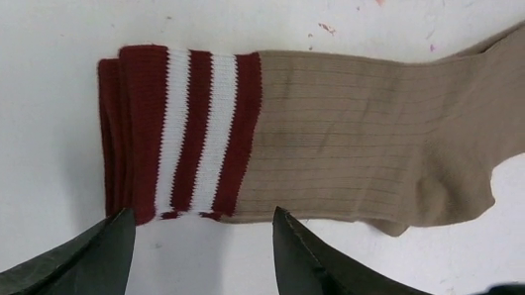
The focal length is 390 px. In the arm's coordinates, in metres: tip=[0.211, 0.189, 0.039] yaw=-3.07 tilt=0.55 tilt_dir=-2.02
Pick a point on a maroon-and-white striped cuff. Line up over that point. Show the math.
Maroon-and-white striped cuff: at (193, 100)
Where the gripper would land: (187, 189)
Offset right in the picture ~ 0.004 m
Offset up in the picture ~ 0.040 m
Picture right, in the arm's axes = (cos(yaw), sin(yaw)) = (cos(-3.07), sin(-3.07)) = (-0.997, -0.072)
Picture up, in the arm's axes = (-sin(yaw), cos(yaw)) = (0.072, -0.997)
Move = offset right * picture right + offset up * picture up = 0.004 * (-0.997, -0.072) + 0.040 * (0.072, -0.997) = (-0.001, -0.040) m
Goal = tip + move = (0.211, 0.189) + (-0.001, -0.040) = (0.210, 0.149) m
Distance to move = sqrt((-0.001)**2 + (-0.040)**2) = 0.040 m
Lined up to begin with (within 0.02 m)? 0.040 >= 0.02, so no
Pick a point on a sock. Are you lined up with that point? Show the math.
Sock: at (393, 147)
Where the gripper would land: (187, 189)
Offset right in the picture ~ 0.111 m
Offset up in the picture ~ 0.007 m
Picture right, in the arm's axes = (cos(yaw), sin(yaw)) = (cos(-3.07), sin(-3.07)) = (-0.997, -0.072)
Picture up, in the arm's axes = (-sin(yaw), cos(yaw)) = (0.072, -0.997)
Move = offset right * picture right + offset up * picture up = 0.111 * (-0.997, -0.072) + 0.007 * (0.072, -0.997) = (-0.110, -0.015) m
Goal = tip + move = (0.211, 0.189) + (-0.110, -0.015) = (0.101, 0.174) m
Distance to move = sqrt((-0.110)**2 + (-0.015)**2) = 0.111 m
Lined up (within 0.02 m)? 0.111 >= 0.02, so no
